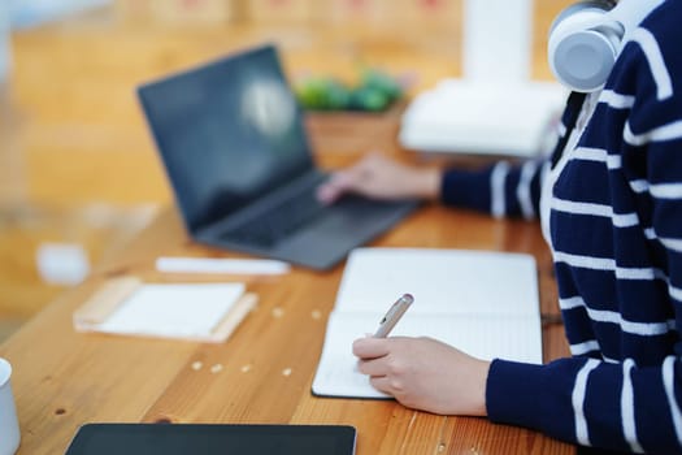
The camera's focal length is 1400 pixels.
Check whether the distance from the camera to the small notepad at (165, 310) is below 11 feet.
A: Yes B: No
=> A
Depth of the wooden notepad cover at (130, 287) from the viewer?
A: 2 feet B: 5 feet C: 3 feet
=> B
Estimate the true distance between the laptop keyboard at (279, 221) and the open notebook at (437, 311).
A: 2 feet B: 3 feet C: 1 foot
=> C
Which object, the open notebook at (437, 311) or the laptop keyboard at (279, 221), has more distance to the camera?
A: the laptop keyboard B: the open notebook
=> A
